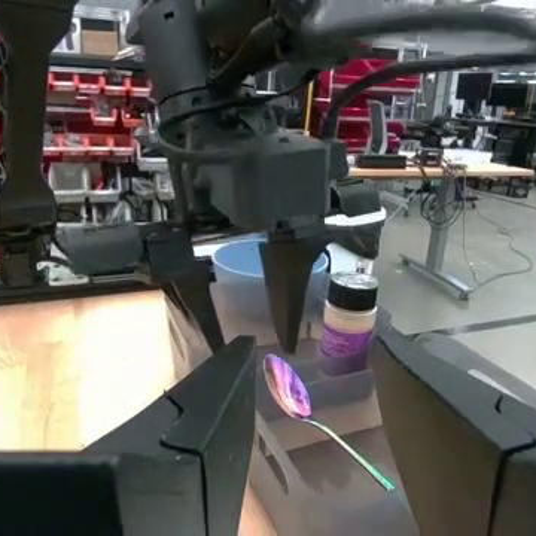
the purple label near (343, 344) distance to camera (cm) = 43.1
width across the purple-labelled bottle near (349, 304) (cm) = 4.4
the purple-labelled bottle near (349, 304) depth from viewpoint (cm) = 42.0
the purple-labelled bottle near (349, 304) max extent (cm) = 9.3
